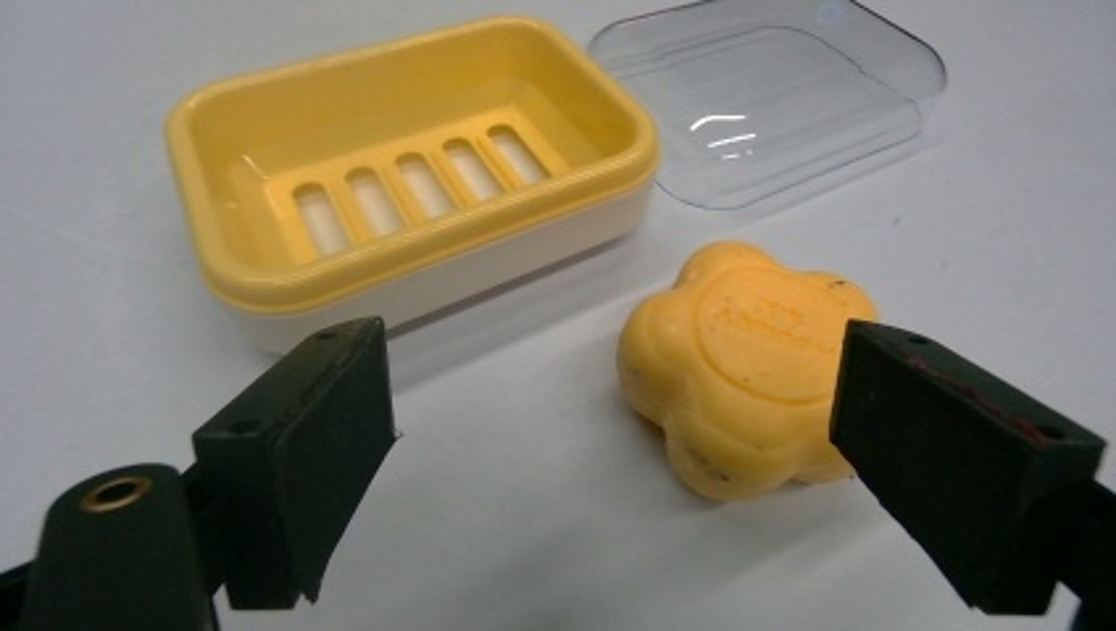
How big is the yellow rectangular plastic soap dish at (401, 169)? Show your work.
Real size ≈ 12.5 cm
Opposite edges: (194, 230), (650, 121)
Size in pixels = √((650 - 194)² + (230 - 121)²) = 469 px
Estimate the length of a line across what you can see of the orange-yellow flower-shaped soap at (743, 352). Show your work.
Real size ≈ 6.1 cm
Opposite edges: (721, 497), (759, 250)
Size in pixels = √((759 - 721)² + (497 - 250)²) = 250 px
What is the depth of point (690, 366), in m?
0.124
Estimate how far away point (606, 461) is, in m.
0.146
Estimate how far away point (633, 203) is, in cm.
16.9
